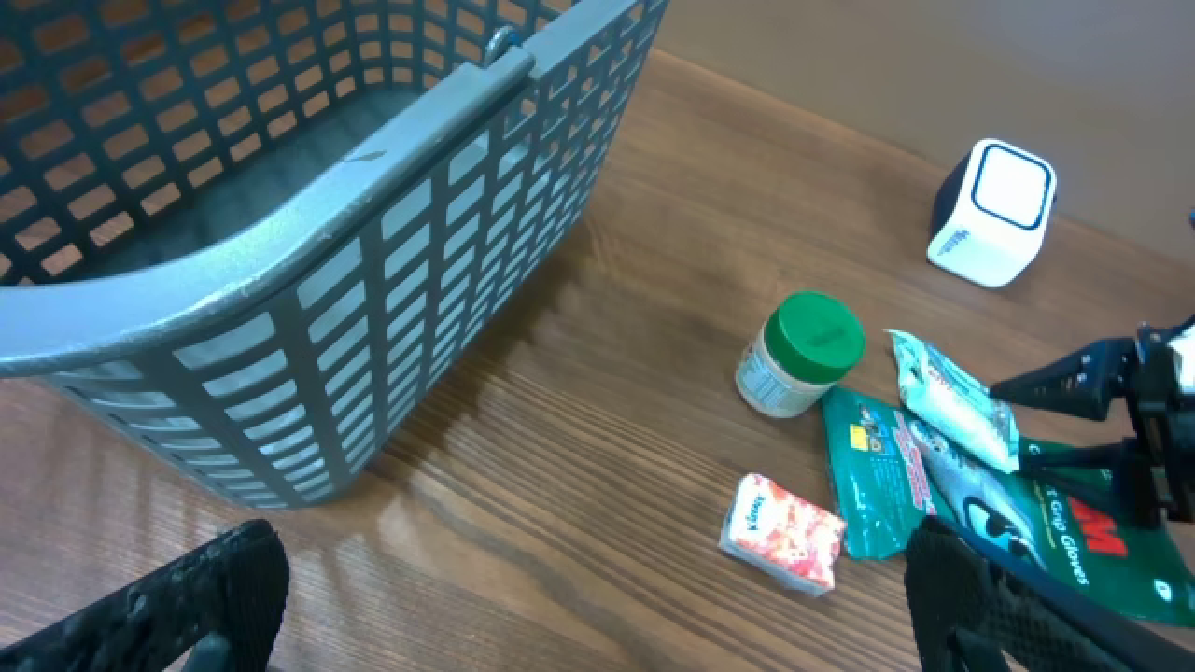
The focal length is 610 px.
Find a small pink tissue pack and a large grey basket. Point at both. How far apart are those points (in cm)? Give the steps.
Small pink tissue pack: at (785, 534), depth ≈ 39.0 cm
Large grey basket: at (337, 204), depth ≈ 14.9 cm
Offset in the image plane ≈ 24.5 cm
Depth offset = 39.0 - 14.9 = 24.1 cm
Straight-line distance = sqrt(offset in the image plane^2 + depth offset^2) = sqrt(24.5^2 + 24.1^2) = 34.4 cm
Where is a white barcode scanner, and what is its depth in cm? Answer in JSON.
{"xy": [994, 210], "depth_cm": 57.9}
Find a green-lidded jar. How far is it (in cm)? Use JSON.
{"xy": [801, 351], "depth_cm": 40.9}
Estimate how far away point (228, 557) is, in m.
0.081
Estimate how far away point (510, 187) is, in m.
0.278
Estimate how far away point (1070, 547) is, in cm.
44.5
